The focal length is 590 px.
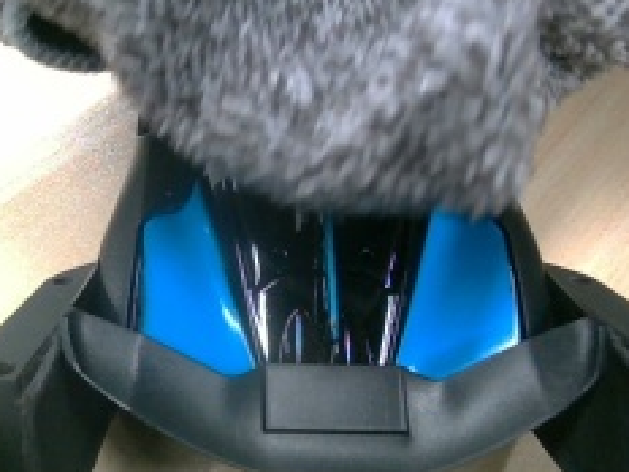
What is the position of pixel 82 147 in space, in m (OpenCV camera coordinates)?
(-0.053, -0.020, 0.130)

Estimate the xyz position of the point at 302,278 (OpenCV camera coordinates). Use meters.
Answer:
(-0.002, 0.005, 0.076)

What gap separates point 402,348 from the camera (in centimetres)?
7.3

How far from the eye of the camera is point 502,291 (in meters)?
0.078

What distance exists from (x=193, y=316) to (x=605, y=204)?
0.100m

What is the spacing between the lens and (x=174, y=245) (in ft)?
0.257

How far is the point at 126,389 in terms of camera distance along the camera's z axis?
0.062m

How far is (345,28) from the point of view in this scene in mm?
78

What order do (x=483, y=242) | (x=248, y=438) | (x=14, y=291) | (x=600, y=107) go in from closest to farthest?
(x=248, y=438), (x=483, y=242), (x=14, y=291), (x=600, y=107)

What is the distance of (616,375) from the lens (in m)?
0.069

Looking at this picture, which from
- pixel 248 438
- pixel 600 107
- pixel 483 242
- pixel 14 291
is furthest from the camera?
pixel 600 107

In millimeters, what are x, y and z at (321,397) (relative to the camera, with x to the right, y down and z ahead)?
(1, 18, 64)

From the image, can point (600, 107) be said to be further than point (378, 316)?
Yes

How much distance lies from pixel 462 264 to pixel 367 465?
31 millimetres

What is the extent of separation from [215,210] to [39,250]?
0.175 feet

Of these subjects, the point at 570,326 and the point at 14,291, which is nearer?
the point at 570,326

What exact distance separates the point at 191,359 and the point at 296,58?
0.132 ft

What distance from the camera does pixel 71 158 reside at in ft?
0.419

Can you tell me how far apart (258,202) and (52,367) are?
1.36 inches

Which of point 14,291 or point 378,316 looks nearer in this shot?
point 378,316

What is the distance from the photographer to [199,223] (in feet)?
0.265

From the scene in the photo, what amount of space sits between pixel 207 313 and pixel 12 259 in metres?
0.062

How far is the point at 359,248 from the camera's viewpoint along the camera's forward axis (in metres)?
0.079
